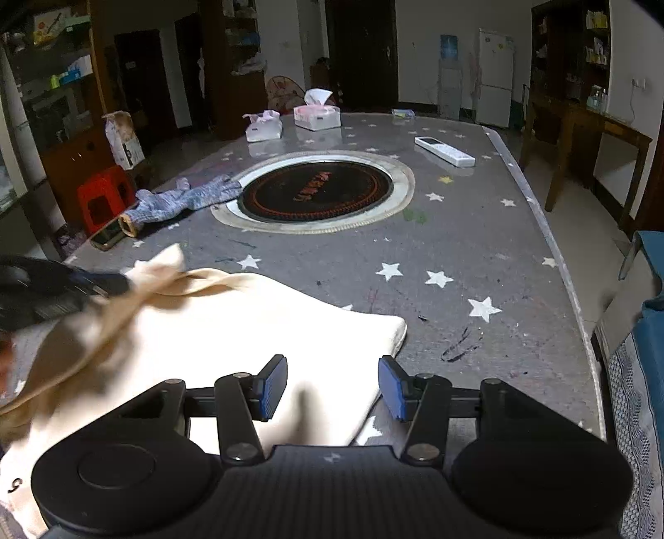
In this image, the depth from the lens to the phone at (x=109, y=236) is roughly 15 inches.
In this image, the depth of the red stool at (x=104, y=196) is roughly 58 inches.
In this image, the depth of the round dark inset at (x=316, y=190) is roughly 17 inches.
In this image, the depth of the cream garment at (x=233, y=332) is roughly 9 inches.
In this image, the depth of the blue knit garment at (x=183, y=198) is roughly 17 inches.
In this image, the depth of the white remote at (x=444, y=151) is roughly 20 inches.
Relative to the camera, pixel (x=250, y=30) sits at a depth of 112 inches.
